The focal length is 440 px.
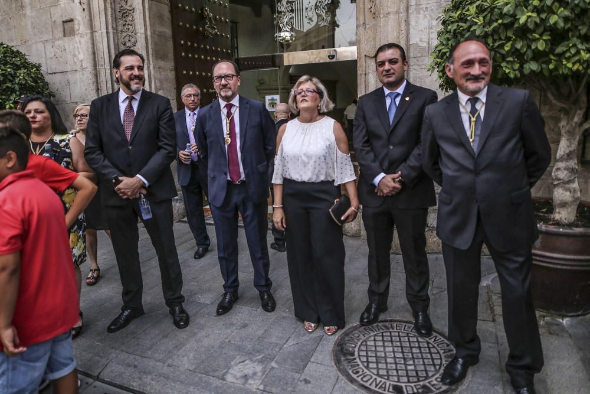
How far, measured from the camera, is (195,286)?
4.62 metres

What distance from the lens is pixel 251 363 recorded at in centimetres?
312

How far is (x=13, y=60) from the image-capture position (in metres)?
6.41

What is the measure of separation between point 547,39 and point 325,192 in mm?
1925

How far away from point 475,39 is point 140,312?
3.43m

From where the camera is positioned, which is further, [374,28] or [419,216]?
[374,28]

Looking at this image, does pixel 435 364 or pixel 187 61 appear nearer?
pixel 435 364

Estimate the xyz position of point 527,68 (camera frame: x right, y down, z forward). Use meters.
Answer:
(1.71, -0.94, 3.22)

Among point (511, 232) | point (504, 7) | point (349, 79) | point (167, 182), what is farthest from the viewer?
point (349, 79)

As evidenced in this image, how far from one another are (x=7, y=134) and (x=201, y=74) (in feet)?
19.6

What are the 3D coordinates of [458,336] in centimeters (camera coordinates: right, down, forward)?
(107, 91, 287)

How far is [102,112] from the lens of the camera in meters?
3.61

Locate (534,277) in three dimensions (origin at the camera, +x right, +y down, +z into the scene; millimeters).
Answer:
(2004, 672, 3678)

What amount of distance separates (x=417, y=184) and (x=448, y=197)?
0.64m

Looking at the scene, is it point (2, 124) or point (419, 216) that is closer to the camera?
point (2, 124)

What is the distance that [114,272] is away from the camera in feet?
16.9

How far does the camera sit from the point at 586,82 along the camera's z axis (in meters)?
3.69

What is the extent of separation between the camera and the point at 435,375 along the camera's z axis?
9.47 ft

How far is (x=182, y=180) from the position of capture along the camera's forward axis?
5480 millimetres

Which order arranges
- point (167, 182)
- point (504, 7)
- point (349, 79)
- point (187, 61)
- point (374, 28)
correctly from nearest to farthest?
point (504, 7), point (167, 182), point (374, 28), point (187, 61), point (349, 79)

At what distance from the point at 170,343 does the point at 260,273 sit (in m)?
1.02

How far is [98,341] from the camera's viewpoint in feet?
11.6

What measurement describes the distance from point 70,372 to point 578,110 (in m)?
4.17
